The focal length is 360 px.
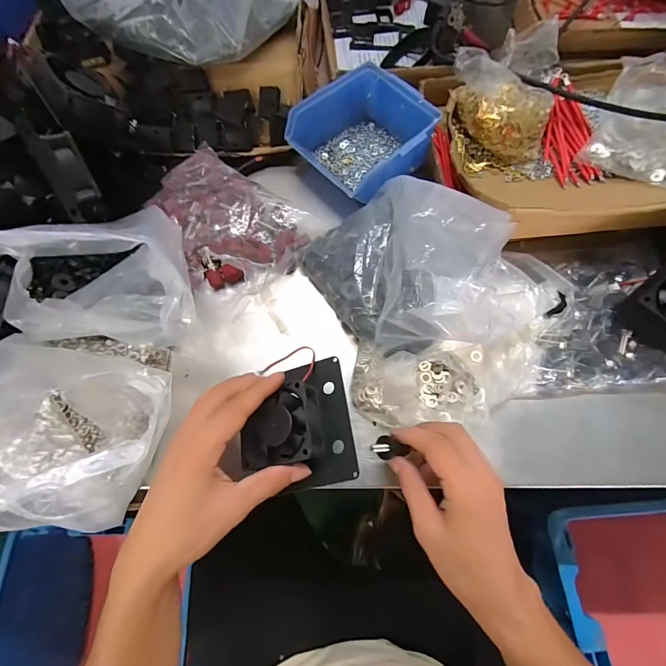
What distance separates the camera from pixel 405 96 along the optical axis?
41.2 cm

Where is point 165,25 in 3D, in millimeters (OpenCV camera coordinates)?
(-179, -328, 403)

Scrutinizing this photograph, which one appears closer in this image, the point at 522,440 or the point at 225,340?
the point at 522,440

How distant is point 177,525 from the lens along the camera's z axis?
9.30 inches

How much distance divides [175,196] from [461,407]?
15.02 inches

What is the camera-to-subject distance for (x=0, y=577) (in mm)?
744

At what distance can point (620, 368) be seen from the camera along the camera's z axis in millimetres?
334

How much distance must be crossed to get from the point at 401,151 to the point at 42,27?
0.44 metres

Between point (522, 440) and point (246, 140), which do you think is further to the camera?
point (246, 140)

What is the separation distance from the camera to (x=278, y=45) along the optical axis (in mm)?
443

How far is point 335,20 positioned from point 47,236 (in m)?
0.55

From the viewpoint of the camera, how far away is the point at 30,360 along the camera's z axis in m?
0.30

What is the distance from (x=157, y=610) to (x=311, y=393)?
0.591ft

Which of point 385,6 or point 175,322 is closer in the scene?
point 175,322

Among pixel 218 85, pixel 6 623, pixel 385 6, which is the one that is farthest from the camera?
pixel 6 623

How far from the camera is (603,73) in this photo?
44.5 cm

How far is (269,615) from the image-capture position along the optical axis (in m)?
0.56

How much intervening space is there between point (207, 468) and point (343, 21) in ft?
2.09

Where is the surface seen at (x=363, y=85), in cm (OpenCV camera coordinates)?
(3.7, -29.3, 44.0)

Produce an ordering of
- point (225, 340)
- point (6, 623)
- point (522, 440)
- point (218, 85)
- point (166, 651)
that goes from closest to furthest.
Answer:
point (166, 651)
point (522, 440)
point (225, 340)
point (218, 85)
point (6, 623)

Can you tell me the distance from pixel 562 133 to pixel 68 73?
0.53 metres

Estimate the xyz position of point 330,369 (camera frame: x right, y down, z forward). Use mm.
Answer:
(-1, 31, 304)

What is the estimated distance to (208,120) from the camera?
44.8 cm
